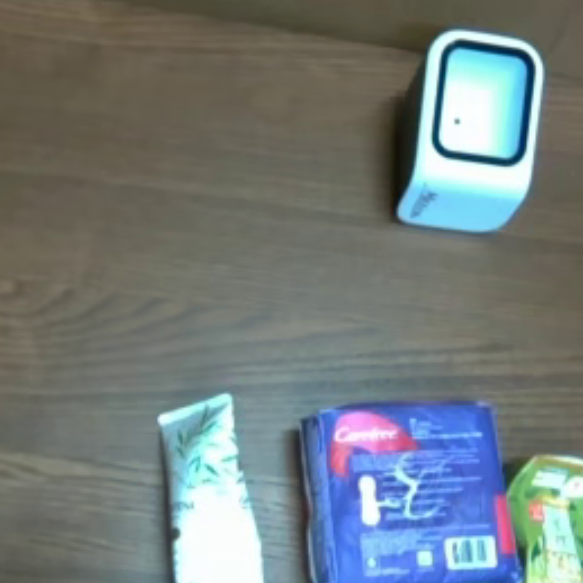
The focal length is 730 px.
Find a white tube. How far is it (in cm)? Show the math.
Pixel: (212, 521)
Opposite edges: (177, 577), (262, 567)
Span in pixels = sqrt((262 - 177)^2 + (577 - 567)^2) = 86 px
True span ≈ 5.3 cm
Depth = focal length * true span / span in pixels = 730 * 5.3 / 86 = 45.0 cm
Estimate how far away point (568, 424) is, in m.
0.557
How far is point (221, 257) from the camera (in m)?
0.549
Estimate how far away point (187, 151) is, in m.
0.567
